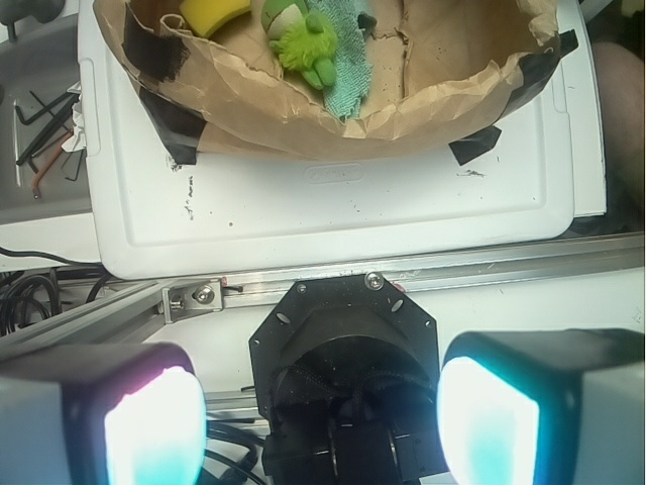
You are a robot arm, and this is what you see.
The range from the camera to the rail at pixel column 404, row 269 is 27.5 cm.
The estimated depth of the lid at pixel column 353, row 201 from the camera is 27.5 cm.
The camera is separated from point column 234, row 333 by 27.4 cm.
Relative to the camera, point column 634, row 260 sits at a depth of 27.5 cm.
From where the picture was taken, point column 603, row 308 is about 27.5 cm away.
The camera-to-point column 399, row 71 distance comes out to 27.5 cm.
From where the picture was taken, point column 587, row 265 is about 27.5 cm away.
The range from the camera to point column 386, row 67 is 27.4 cm.
